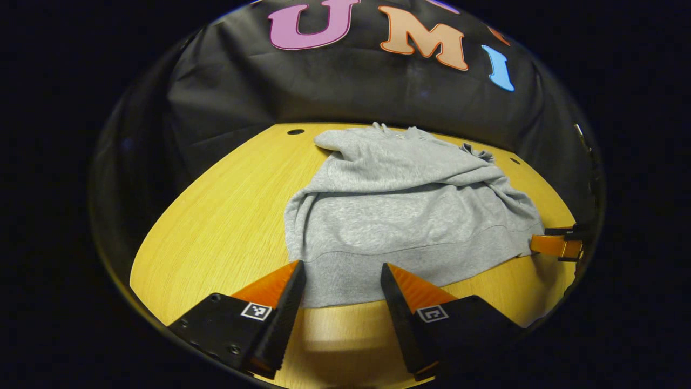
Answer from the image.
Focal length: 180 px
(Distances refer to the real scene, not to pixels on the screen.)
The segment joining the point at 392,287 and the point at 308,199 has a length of 148mm.
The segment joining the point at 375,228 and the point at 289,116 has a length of 571mm.
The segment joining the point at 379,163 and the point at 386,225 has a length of 106mm.
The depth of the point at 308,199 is 209mm.
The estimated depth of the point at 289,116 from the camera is 545mm.
